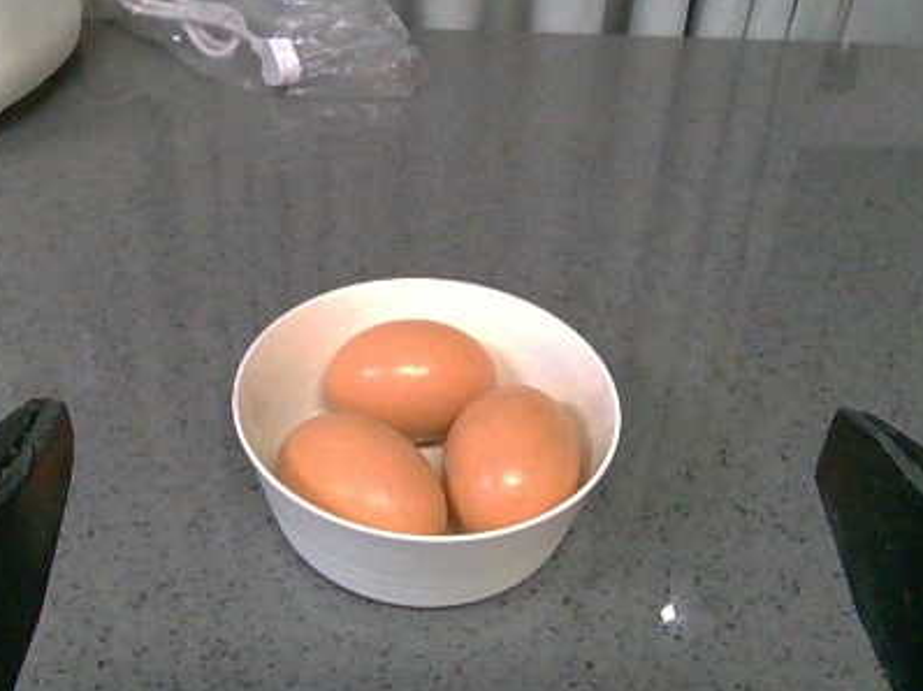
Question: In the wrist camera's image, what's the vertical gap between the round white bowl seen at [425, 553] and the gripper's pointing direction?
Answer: 13.2 centimeters down

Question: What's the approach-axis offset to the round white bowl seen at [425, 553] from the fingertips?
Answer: 9.7 centimeters

